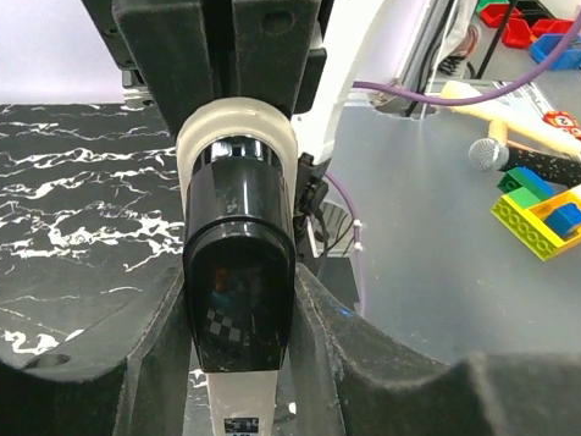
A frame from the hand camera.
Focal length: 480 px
Please report the distance between the lens and the surface at (95, 320). No need to be exact.
=> roughly 504 mm
the surface at (559, 316) or the surface at (563, 59) nearer to camera
=> the surface at (559, 316)
What's the distance to the surface at (381, 230) from the camera position? No need to be exact.
=> roughly 652 mm
Let me know whether the surface at (219, 210) is farther from the camera than 220 mm.
=> no
What depth does the camera see the surface at (256, 127) at? No need to be exact.
=> roughly 141 mm
Report the depth value at the surface at (426, 255). No need to be exact.
=> roughly 638 mm
